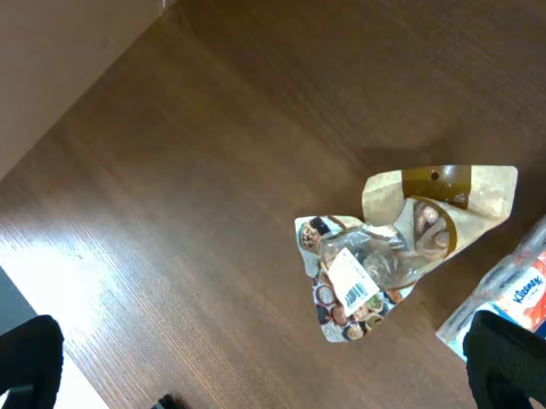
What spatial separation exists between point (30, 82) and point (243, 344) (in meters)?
0.39

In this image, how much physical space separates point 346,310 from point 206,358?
0.17 m

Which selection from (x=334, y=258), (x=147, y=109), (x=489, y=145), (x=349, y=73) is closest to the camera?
(x=334, y=258)

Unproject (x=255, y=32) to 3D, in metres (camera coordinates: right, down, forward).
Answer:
(-0.022, -0.218, 0.468)

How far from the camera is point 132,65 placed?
49.0 centimetres

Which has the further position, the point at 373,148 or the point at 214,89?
the point at 214,89

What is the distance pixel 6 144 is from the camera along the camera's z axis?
1.512ft

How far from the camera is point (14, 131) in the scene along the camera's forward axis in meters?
0.46

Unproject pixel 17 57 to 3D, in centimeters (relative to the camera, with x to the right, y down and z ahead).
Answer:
(-27.4, -15.8, 39.8)

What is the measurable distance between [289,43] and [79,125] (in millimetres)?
292

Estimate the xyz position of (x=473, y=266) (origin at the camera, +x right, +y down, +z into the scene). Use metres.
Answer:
(0.206, 0.064, 0.373)

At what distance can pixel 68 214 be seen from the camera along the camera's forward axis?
0.46 m

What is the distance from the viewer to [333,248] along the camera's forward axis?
350 millimetres

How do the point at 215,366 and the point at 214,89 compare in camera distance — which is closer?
the point at 215,366

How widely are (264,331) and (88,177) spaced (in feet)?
0.95

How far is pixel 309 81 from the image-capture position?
44.3 cm

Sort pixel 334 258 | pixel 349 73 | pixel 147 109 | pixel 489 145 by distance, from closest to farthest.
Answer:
pixel 334 258 < pixel 489 145 < pixel 349 73 < pixel 147 109

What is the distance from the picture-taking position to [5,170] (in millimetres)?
487

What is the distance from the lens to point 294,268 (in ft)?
1.32

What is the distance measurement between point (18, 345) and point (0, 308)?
4.102 feet

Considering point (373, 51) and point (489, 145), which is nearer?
point (489, 145)

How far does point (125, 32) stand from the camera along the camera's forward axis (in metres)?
0.48

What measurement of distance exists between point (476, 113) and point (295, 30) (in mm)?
236
